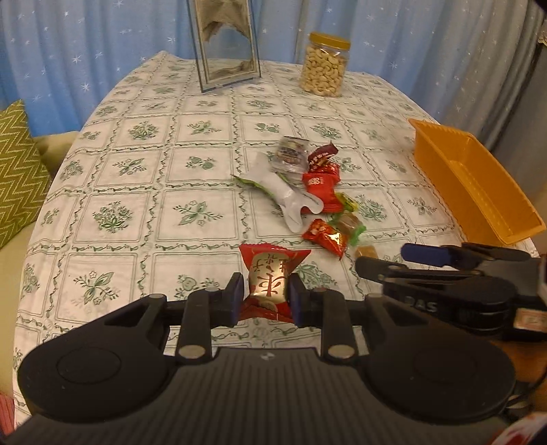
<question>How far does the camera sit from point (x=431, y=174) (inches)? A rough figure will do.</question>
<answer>I'd say 14 inches.</answer>
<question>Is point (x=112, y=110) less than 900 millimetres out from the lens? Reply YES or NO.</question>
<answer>YES</answer>
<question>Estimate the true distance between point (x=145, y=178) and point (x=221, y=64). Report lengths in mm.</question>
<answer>Roughly 306 millimetres in a straight line.</answer>
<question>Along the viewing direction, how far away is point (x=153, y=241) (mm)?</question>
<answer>About 237 millimetres.</answer>
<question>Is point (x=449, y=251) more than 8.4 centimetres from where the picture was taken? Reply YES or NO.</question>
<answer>YES</answer>
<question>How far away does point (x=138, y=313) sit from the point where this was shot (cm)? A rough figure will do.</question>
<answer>Around 8 centimetres.</answer>
